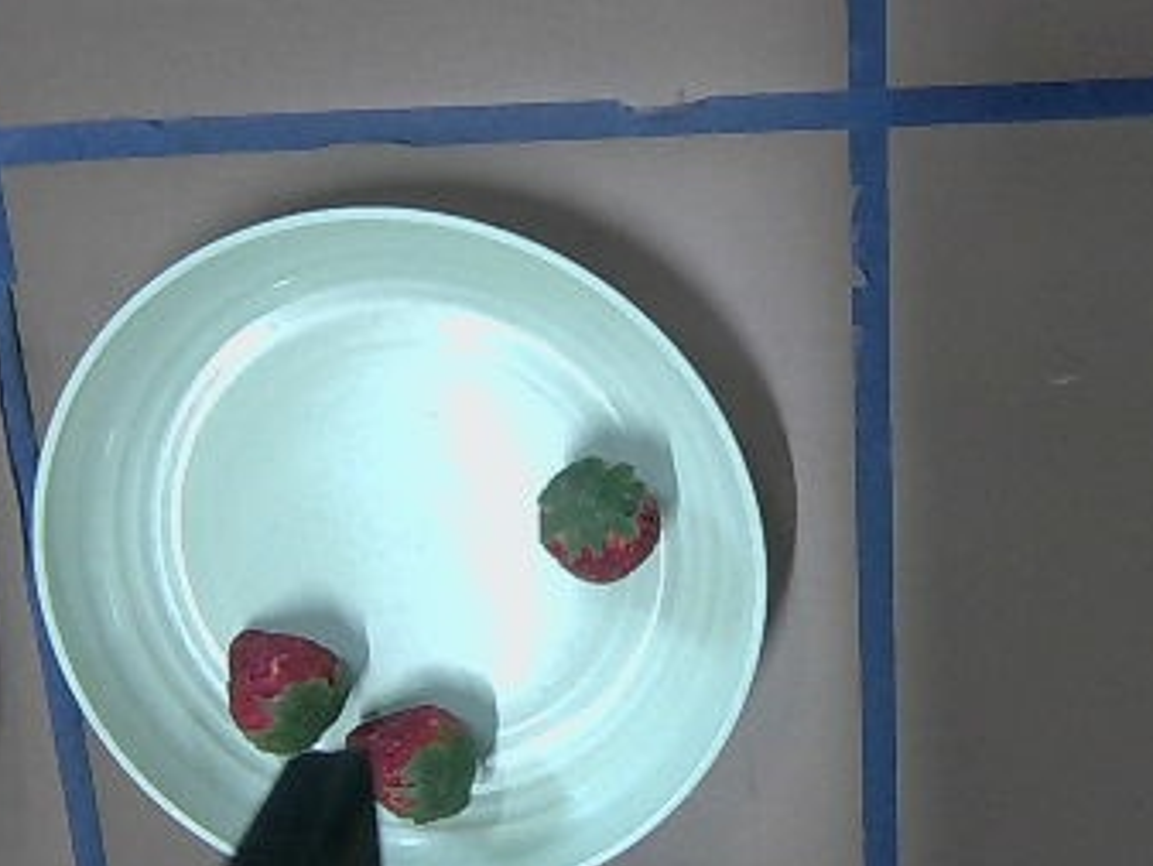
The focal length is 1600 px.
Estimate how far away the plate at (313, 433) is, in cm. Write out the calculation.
Real size ≈ 19.5 cm
Edges: (45, 440), (754, 663)
Apparent size = √((754 − 45)² + (663 − 440)²) = 743 px
Distance from the camera = focal length × real size ÷ apparent size = 1600 × 19.5 ÷ 743 = 42.0 cm
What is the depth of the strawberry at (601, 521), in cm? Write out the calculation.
Real size ≈ 3.1 cm
Edges: (556, 476), (641, 561)
Apparent size = √((641 − 556)² + (561 − 476)²) = 120 px
Distance from the camera = focal length × real size ÷ apparent size = 1600 × 3.1 ÷ 120 = 41.3 cm
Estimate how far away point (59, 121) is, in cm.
42.2
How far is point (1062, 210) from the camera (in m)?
0.409
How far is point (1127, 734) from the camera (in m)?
0.446
